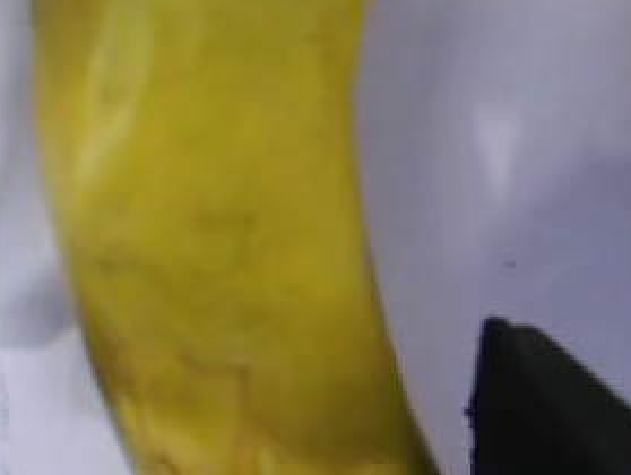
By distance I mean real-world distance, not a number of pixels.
A straight line from point (x=399, y=14) to point (x=258, y=356) would be 5cm long.
Depth-wise, of point (x=308, y=367) and point (x=476, y=279), the nearer is point (x=308, y=367).
Checking point (x=390, y=218) against point (x=213, y=283), the farther from the camera turns out to be point (x=390, y=218).
Between point (x=399, y=14) and point (x=258, y=356), the more distant from the lens is point (x=399, y=14).
The distance of point (x=476, y=279) from point (x=14, y=430) is about 6cm.
Judging by eye, point (x=14, y=430) is 14cm from the camera.
Going straight from point (x=390, y=218) to point (x=308, y=367) covers 4cm.
